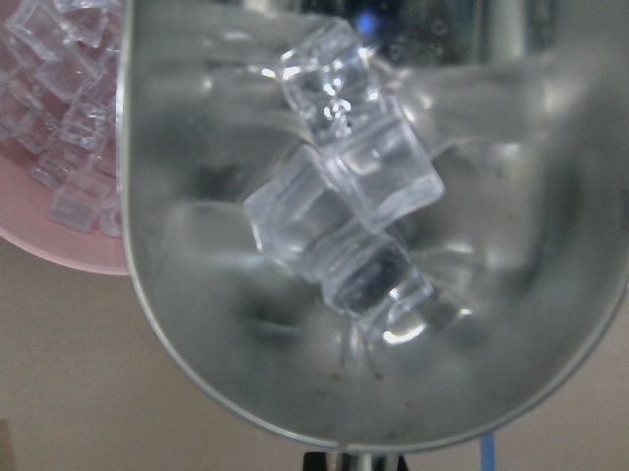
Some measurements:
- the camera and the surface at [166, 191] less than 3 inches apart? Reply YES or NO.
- NO.
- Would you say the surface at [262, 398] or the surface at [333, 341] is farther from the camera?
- The surface at [333, 341].
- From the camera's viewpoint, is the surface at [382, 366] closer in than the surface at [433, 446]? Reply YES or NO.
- NO.
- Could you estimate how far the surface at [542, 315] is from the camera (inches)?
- 5.4 inches.
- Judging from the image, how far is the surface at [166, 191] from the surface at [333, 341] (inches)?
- 2.7 inches.
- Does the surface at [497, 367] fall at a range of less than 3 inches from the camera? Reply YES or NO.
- NO.
